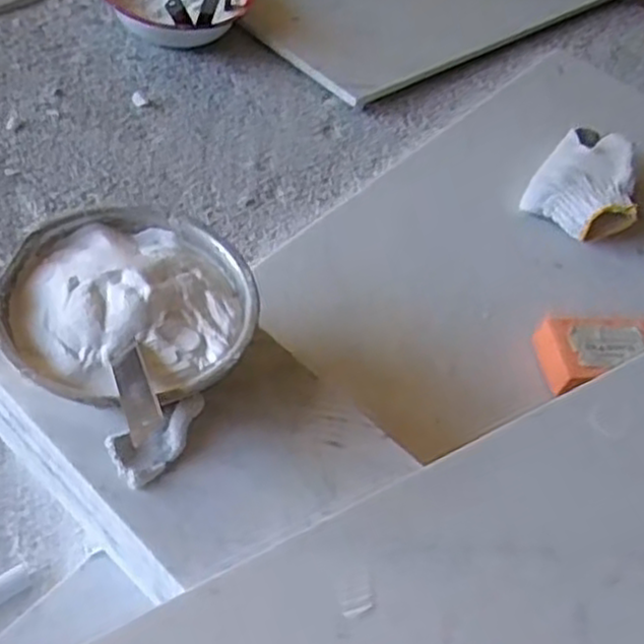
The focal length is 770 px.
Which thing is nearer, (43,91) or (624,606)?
(624,606)

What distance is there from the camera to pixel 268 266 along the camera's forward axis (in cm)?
64.2

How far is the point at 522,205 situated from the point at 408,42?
29.1 centimetres

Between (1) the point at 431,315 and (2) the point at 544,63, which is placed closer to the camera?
(1) the point at 431,315

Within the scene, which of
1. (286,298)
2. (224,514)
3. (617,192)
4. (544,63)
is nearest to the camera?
(224,514)

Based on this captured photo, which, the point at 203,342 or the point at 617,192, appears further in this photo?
the point at 617,192

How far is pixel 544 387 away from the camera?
625 mm

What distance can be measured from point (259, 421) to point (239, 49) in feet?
1.763

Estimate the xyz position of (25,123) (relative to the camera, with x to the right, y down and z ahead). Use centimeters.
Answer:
(-28.0, -18.8, 70.9)

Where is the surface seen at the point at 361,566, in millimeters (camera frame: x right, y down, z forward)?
(19, 124, 397)

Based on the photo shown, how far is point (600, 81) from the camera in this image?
95.6 centimetres

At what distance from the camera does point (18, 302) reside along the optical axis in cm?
42.4

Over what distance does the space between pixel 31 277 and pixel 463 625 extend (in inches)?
11.76

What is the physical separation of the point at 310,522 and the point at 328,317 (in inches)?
8.73

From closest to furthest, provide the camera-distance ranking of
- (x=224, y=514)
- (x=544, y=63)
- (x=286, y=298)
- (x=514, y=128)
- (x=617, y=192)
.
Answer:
(x=224, y=514)
(x=286, y=298)
(x=617, y=192)
(x=514, y=128)
(x=544, y=63)

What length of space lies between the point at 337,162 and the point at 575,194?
221 mm

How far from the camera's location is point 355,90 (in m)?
0.820

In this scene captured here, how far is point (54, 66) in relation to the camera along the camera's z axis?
2.531 feet

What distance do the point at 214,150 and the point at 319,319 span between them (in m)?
0.230

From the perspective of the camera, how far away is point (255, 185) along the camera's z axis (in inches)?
28.23

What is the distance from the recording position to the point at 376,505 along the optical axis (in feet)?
1.394

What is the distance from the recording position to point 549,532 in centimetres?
43.7

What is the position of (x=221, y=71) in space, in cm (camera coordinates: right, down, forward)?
(-10.7, -26.7, 82.1)
